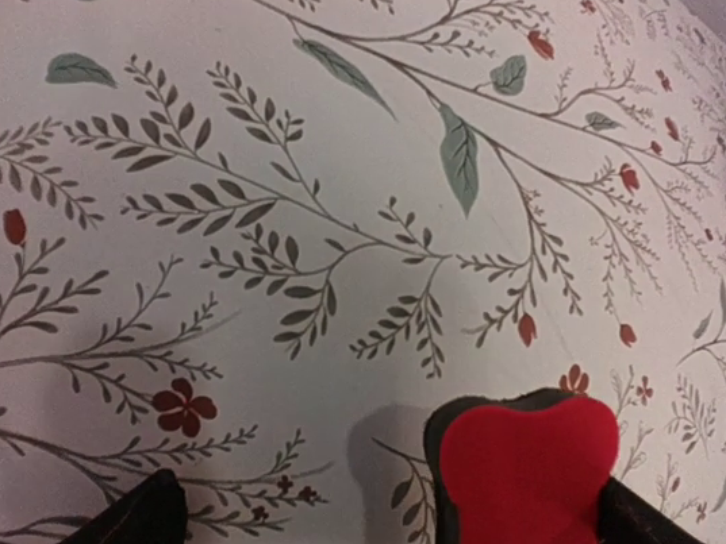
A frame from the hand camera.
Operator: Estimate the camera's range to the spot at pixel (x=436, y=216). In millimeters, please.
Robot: 140 millimeters
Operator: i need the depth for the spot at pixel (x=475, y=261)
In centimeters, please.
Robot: 14.2 centimeters
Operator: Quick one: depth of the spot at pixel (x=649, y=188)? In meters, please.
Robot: 0.192 meters
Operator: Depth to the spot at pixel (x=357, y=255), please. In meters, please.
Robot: 0.128 meters
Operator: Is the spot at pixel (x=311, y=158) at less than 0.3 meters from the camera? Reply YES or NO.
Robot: YES
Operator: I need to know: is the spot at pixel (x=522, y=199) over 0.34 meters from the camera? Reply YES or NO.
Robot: NO
